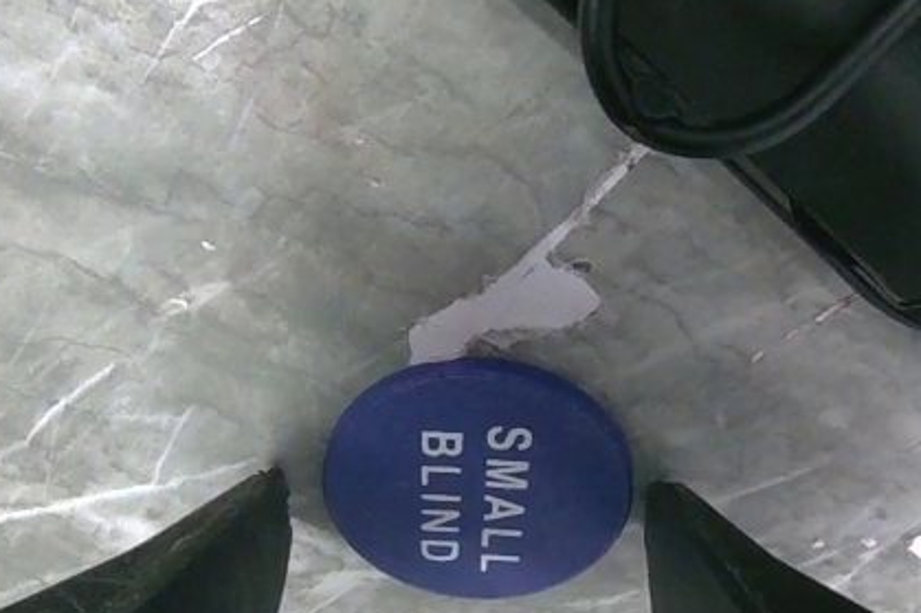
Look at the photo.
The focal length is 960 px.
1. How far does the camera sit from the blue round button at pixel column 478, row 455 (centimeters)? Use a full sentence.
The blue round button at pixel column 478, row 455 appears at a camera distance of 14.2 cm.
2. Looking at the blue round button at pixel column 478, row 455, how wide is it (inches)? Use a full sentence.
The width across the blue round button at pixel column 478, row 455 works out to 1.8 in.
